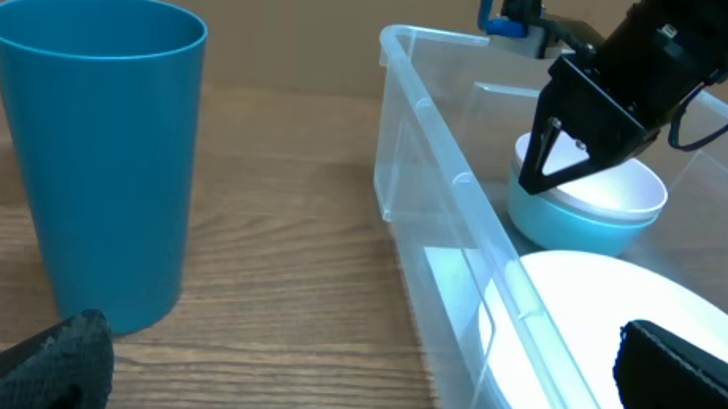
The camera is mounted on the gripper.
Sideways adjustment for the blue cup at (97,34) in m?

0.138 metres to the left to line up with the blue cup at (97,34).

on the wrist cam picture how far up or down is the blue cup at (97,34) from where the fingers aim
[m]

A correction of 0.013 metres up.

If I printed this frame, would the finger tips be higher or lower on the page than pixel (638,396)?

In the frame, the finger tips appear higher than pixel (638,396).

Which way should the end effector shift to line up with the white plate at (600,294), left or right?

For the white plate at (600,294), it's right.

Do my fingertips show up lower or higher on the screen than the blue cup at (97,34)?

In the frame, the fingertips appear lower than the blue cup at (97,34).

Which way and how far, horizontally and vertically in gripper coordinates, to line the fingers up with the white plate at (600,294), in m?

To center the white plate at (600,294) on the tool axis, the gripper moves 0.153 metres to the right and 0.159 metres down.

